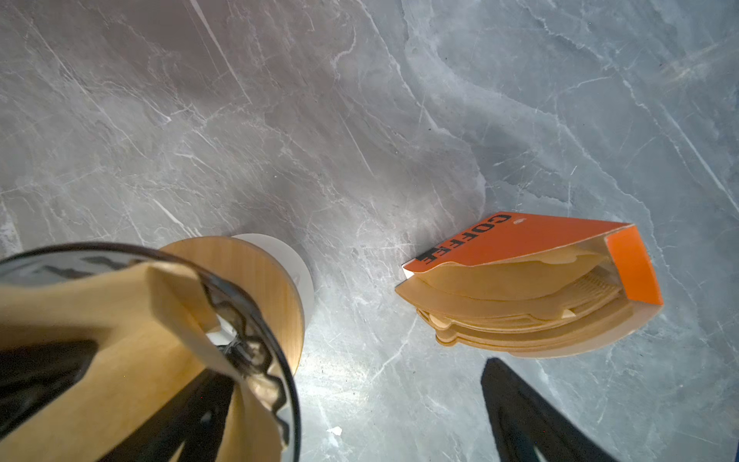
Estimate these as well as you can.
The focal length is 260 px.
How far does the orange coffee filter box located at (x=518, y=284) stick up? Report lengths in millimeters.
114
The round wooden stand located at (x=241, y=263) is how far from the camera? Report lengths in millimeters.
138
